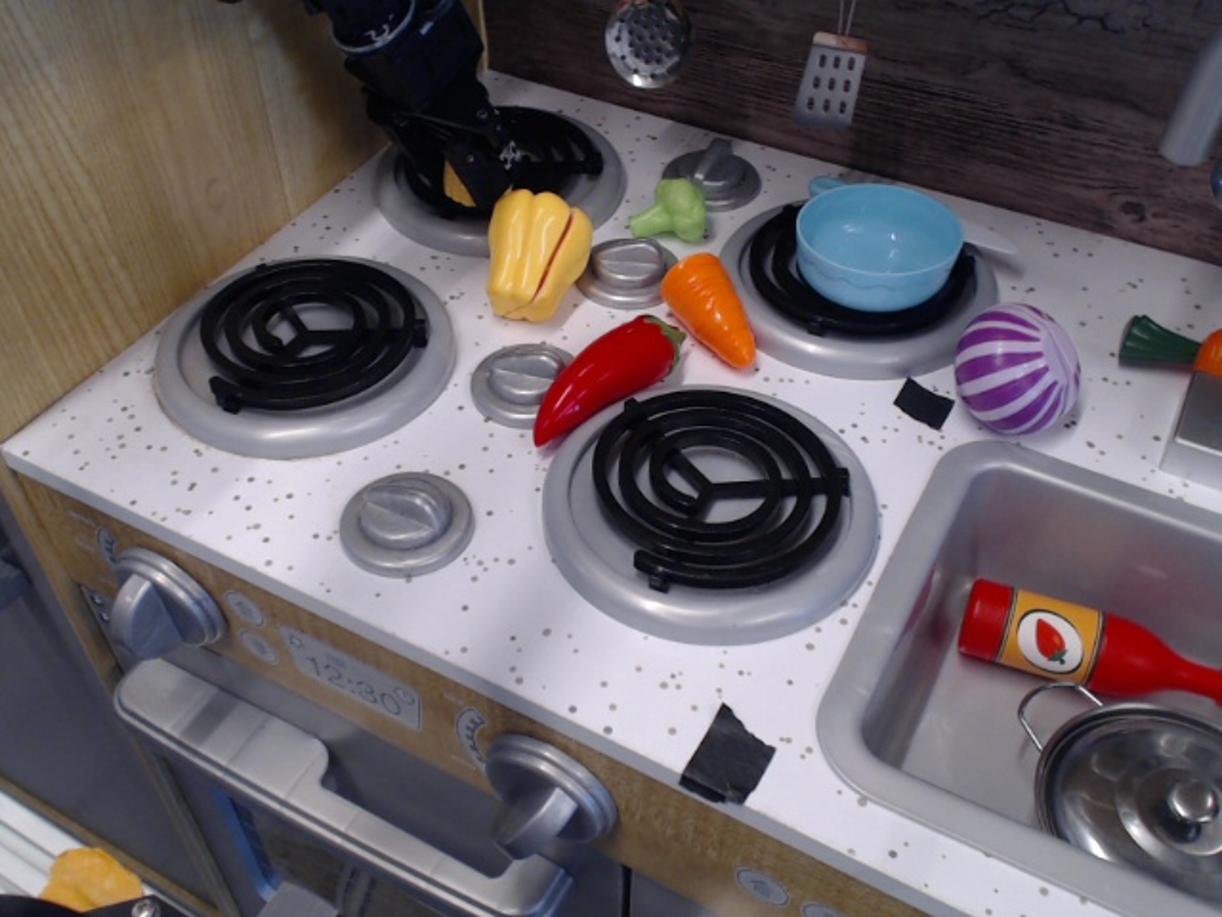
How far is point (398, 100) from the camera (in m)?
0.536
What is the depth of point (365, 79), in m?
0.554
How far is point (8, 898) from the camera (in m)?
0.256
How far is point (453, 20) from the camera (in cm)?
51.8
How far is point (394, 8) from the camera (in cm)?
48.9
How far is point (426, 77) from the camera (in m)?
0.522
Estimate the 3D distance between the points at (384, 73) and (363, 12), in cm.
3.5
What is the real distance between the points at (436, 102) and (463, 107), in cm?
1.5
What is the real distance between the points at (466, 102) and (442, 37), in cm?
2.9
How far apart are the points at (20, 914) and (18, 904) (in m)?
0.002
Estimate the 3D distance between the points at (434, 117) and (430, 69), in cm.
2.1
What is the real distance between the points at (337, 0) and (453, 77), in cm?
7.0
